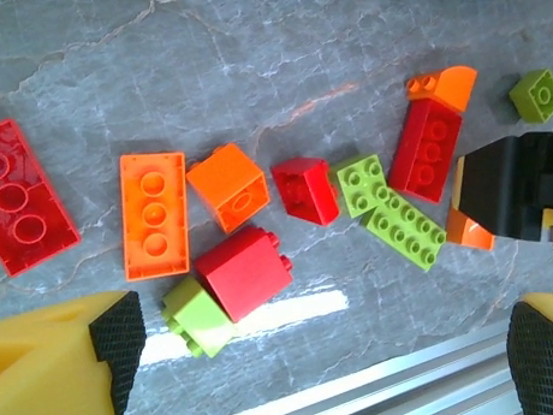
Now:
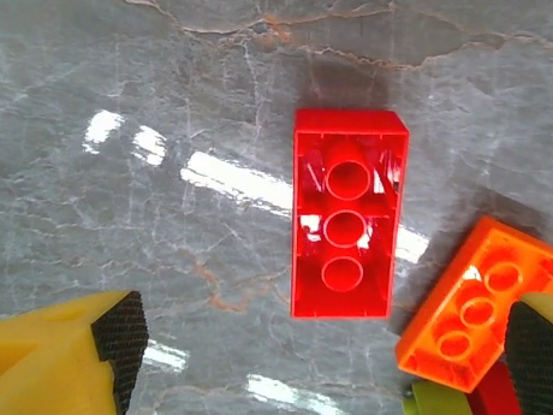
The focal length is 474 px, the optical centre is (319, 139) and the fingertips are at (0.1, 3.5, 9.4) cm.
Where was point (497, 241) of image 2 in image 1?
[134, 164]
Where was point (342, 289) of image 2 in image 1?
[36, 239]
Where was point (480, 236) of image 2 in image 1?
[123, 169]
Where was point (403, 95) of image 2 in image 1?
[19, 111]
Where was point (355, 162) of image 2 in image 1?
out of view
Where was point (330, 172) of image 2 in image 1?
out of view
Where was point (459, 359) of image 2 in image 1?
[166, 252]
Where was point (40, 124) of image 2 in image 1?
out of view
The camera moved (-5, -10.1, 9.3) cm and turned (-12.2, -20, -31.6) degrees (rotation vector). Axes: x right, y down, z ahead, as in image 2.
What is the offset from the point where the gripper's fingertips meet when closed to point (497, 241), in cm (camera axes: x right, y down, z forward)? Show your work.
Same point in image 1: (134, 164)
Lens distortion: small
Corrected for the turn = (134, 164) rotated by (12.2, 20, 31.6) degrees = (339, 14)
Shift in y = 14 − 241 = -227 px
Pixels from centre = 14 − 139 = -125 px
Depth = (focal length × move down − pixels from centre × move ahead) ÷ shift = (474 × (-10.1) − (-125) × 9.3) ÷ (-227) = (-4787.4 − (-1162.5)) ÷ (-227) = -3624.9 ÷ (-227) = 16.0 cm
Right of the camera = (x − centre x) × depth ÷ focal length = (497 − 319) × 16.0 ÷ 474 = 6.0 cm
Down from the camera = (y − centre y) × depth ÷ focal length = (241 − 139) × 16.0 ÷ 474 = 3.4 cm
Offset = (right, down, depth) − fingertips = (6.0, 3.4, 16.0) − (0.1, 3.5, 9.4) = (5.9, -0.1, 6.6) cm
Between the fingers? no
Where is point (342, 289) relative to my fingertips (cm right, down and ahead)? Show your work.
Same point in image 1: (36, 239)
Lens distortion: small
Corrected for the turn = (36, 239) rotated by (12.2, 20, 31.6) degrees = (237, 33)
Shift in y = 33 − 289 = -256 px
Pixels from centre = 33 − 139 = -106 px
Depth = (focal length × move down − pixels from centre × move ahead) ÷ shift = (474 × (-10.1) − (-106) × 9.3) ÷ (-256) = (-4787.4 − (-985.8)) ÷ (-256) = -3801.6 ÷ (-256) = 14.8 cm
Right of the camera = (x − centre x) × depth ÷ focal length = (342 − 319) × 14.8 ÷ 474 = 0.7 cm
Down from the camera = (y − centre y) × depth ÷ focal length = (289 − 139) × 14.8 ÷ 474 = 4.7 cm
Offset = (right, down, depth) − fingertips = (0.7, 4.7, 14.8) − (0.1, 3.5, 9.4) = (0.6, 1.2, 5.4) cm
Between the fingers? no
